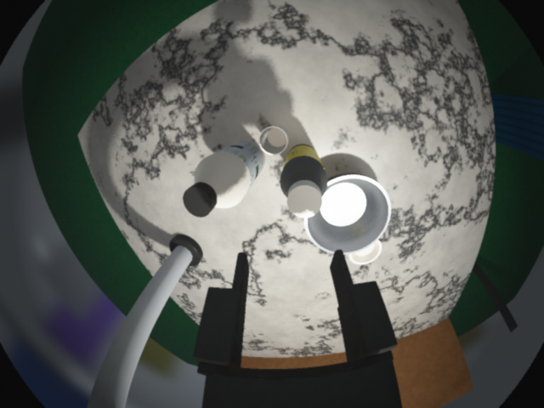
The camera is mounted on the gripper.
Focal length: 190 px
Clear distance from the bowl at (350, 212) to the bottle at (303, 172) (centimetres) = 1.1
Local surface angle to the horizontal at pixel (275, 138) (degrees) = 0
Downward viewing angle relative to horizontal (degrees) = 63
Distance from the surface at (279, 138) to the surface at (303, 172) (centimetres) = 13.4
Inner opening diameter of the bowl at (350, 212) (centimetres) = 13.3
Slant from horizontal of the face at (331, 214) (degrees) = 0
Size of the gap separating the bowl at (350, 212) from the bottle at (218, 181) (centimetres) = 8.3
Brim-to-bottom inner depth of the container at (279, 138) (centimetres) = 5.4
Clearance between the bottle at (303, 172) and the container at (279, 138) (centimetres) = 1.0
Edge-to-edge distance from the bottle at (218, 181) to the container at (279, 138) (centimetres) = 1.4
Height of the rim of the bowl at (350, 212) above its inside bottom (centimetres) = 4.8
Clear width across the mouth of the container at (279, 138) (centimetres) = 3.5
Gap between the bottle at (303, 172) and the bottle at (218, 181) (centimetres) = 3.5
